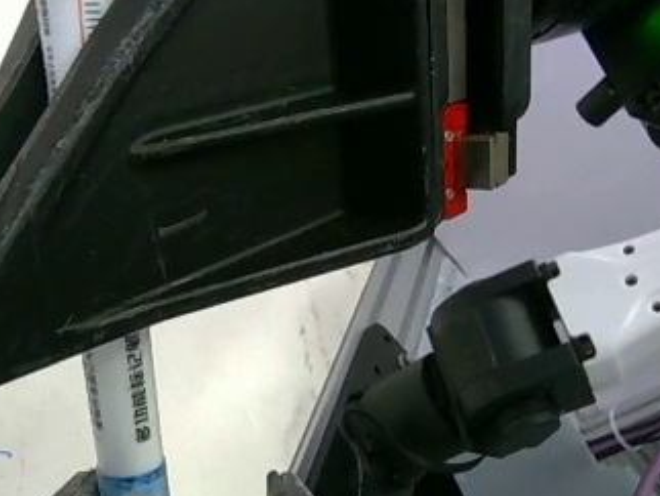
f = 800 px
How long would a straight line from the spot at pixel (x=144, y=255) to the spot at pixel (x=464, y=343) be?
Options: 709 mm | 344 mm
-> 344 mm
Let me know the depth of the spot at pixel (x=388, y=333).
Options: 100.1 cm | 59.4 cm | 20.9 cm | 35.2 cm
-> 59.4 cm
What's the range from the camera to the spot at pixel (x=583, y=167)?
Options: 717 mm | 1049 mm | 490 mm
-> 717 mm
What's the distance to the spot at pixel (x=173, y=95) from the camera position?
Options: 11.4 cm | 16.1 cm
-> 11.4 cm
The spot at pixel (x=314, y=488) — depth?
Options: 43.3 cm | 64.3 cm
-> 43.3 cm
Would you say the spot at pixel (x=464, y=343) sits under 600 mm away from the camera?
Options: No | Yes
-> Yes
